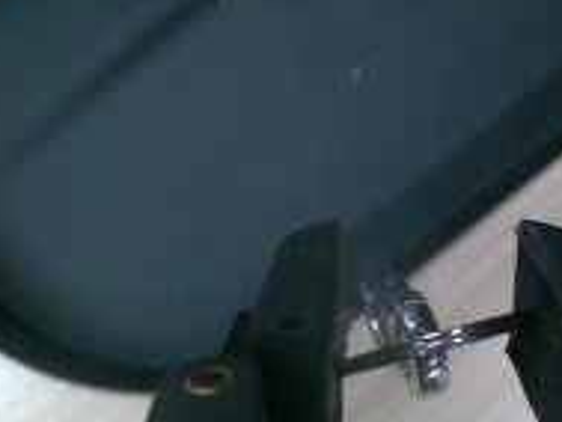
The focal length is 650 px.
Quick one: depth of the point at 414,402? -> 21.2 centimetres, roughly.
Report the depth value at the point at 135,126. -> Around 21.3 centimetres.
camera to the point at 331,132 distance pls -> The point at 331,132 sits about 21.2 centimetres away.
